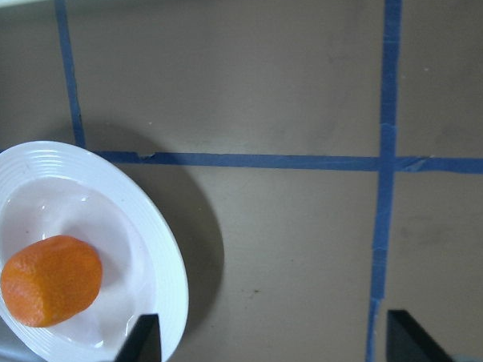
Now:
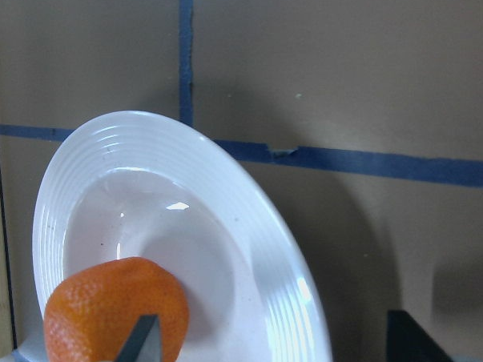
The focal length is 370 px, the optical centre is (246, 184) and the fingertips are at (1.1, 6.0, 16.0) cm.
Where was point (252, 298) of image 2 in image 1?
[142, 246]
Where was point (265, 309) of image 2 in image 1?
[150, 250]
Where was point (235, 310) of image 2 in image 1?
[132, 256]
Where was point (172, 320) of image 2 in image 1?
[91, 269]
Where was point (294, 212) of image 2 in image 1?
[158, 191]
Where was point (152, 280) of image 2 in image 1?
[74, 247]
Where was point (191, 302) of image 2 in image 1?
[102, 257]
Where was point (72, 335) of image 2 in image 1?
[27, 288]
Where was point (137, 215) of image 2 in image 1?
[53, 207]
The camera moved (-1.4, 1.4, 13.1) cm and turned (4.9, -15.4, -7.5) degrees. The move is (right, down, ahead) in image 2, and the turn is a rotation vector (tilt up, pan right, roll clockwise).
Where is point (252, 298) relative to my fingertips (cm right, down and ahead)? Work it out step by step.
In image 1: (142, 246)
Lens distortion: small
Without the rotation = (142, 246) rotated by (-4.9, 15.4, 7.5) degrees = (234, 268)
Parallax in y = 268 - 298 = -30 px
Pixels from centre = 268 - 184 = 84 px
Depth = (focal length · move down - pixels from centre · move ahead) / parallax = (370 · 1.4 - 84 · 13.1) / (-30) = (518 - 1100.4) / (-30) = -582.4 / (-30) = 19.4 cm
Right of the camera = (x - centre x) · depth / focal length = (252 - 246) · 19.4 / 370 = 0.3 cm
Down from the camera = (y - centre y) · depth / focal length = (298 - 184) · 19.4 / 370 = 6.0 cm
From the fingertips = (right, down, depth) - fingertips = (0.3, 6.0, 19.4) - (1.1, 6.0, 16.0) = (-0.8, 0.0, 3.4) cm
Would the fingertips close on that exact spot? no
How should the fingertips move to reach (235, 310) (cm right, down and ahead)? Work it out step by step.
In image 1: (132, 256)
Lens distortion: small
Without the rotation = (132, 256) rotated by (-4.9, 15.4, 7.5) degrees = (223, 276)
Parallax in y = 276 - 310 = -34 px
Pixels from centre = 276 - 184 = 92 px
Depth = (focal length · move down - pixels from centre · move ahead) / parallax = (370 · 1.4 - 92 · 13.1) / (-34) = (518 - 1205.2) / (-34) = -687.2 / (-34) = 20.2 cm
Right of the camera = (x - centre x) · depth / focal length = (235 - 246) · 20.2 / 370 = -0.6 cm
Down from the camera = (y - centre y) · depth / focal length = (310 - 184) · 20.2 / 370 = 6.9 cm
From the fingertips = (right, down, depth) - fingertips = (-0.6, 6.9, 20.2) - (1.1, 6.0, 16.0) = (-1.7, 0.9, 4.2) cm
Would the fingertips close on that exact spot? no
